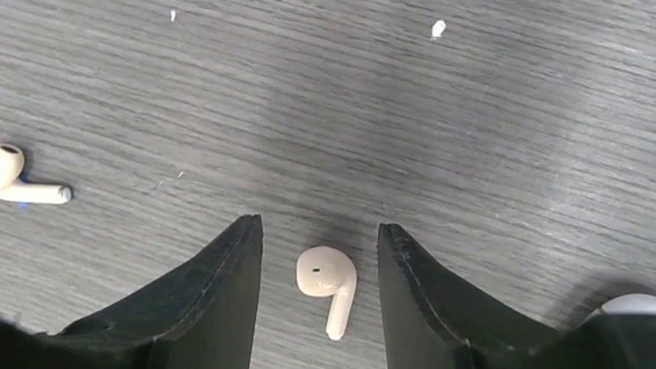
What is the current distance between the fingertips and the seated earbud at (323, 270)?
Roughly 1.4 centimetres.
